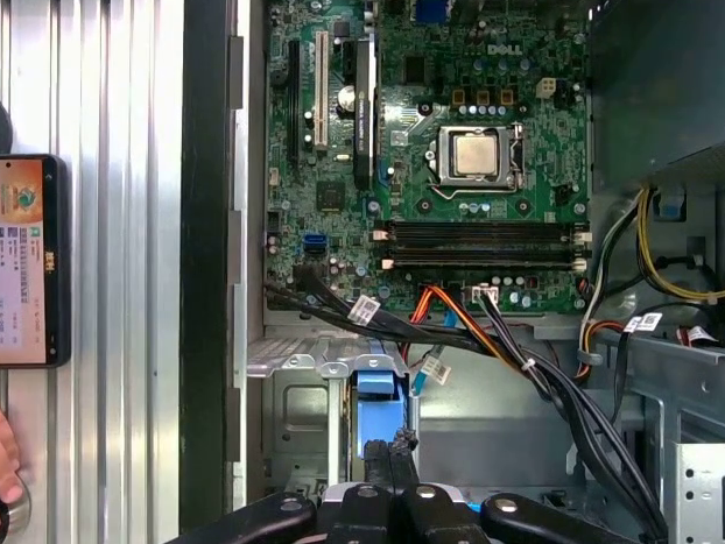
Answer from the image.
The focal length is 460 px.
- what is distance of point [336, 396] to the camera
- about 0.209 m
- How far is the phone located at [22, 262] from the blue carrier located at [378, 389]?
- about 0.313 m
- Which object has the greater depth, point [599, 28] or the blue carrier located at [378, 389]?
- point [599, 28]
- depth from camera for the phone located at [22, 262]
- about 0.351 m
